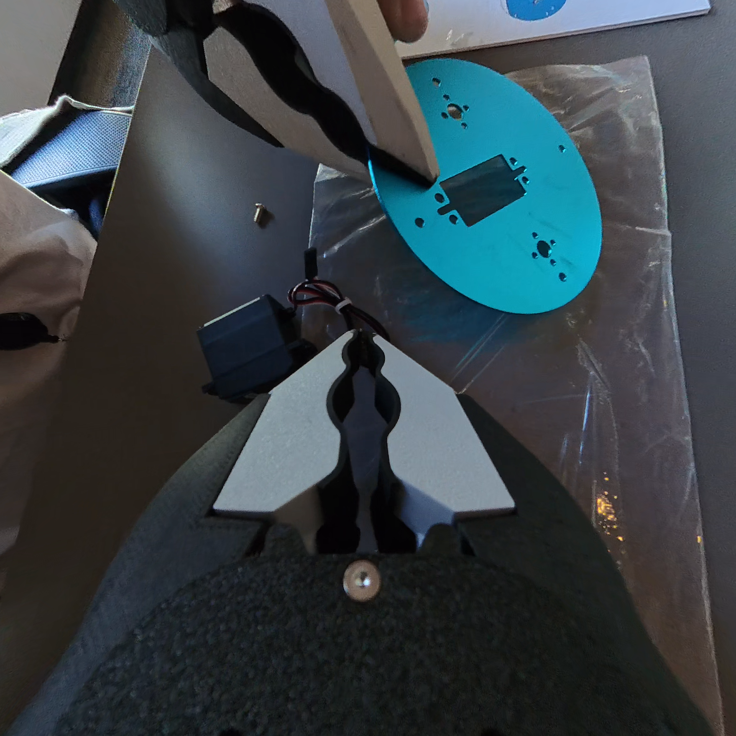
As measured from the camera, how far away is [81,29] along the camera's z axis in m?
1.303

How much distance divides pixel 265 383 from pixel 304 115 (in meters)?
0.107

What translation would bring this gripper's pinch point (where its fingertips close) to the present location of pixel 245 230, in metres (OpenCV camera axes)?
(-0.070, -0.064, 0.025)

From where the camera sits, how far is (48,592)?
154mm

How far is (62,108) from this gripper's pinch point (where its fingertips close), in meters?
0.487

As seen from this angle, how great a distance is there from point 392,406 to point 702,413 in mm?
138

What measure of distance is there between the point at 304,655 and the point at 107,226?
24.7 cm

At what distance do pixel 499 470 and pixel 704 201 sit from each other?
181 millimetres

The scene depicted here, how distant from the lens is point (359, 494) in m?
0.143

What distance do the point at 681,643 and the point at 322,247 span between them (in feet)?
0.754

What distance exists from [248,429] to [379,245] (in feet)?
0.399

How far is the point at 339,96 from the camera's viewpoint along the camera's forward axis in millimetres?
104

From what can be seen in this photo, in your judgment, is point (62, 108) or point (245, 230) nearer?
point (245, 230)

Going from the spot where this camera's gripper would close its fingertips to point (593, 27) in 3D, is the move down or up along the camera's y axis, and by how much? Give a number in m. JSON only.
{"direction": "up", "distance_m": 0.172}

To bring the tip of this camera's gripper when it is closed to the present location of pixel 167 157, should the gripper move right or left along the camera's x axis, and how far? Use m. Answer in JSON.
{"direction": "left", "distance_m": 0.125}

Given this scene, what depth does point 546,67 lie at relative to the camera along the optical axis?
169 mm

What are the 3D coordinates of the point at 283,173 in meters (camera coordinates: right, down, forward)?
(-0.049, -0.113, 0.180)

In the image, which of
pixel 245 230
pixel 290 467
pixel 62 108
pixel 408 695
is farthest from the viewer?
pixel 62 108

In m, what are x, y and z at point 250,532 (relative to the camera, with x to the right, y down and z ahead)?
(-0.023, 0.032, 0.060)

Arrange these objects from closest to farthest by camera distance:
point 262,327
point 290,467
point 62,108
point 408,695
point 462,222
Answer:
point 408,695 < point 290,467 < point 462,222 < point 262,327 < point 62,108

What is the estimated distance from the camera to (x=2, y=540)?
233 mm

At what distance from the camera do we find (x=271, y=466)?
0.073 m

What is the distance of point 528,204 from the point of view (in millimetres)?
133

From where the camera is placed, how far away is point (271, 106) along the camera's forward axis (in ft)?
0.402

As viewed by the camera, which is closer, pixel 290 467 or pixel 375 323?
pixel 290 467

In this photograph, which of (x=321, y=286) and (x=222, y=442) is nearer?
(x=222, y=442)

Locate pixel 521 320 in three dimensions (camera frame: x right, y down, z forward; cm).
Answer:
(7.4, -2.3, 14.8)
